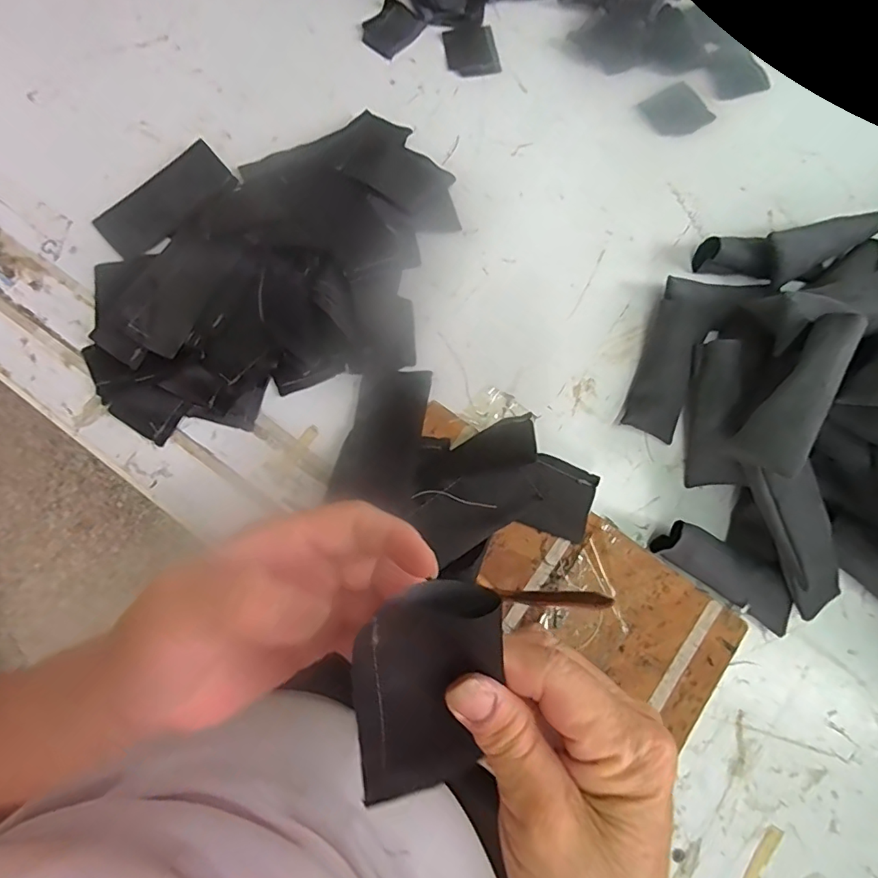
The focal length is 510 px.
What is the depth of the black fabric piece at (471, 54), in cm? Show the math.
Opposite edges: (444, 50), (497, 50)
True span ≈ 5.0 cm
Span in the image = 497 - 444 = 53 px
Distance from the camera = focal length * true span / span in the image = 510 * 5.0 / 53 = 48.1 cm
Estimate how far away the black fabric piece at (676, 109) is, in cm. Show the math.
Opposite edges: (650, 127), (701, 98)
True span ≈ 5.4 cm
Span in the image = sqrt((701 - 650)^2 + (127 - 98)^2) = 59 px
Distance from the camera = focal length * true span / span in the image = 510 * 5.4 / 59 = 46.7 cm
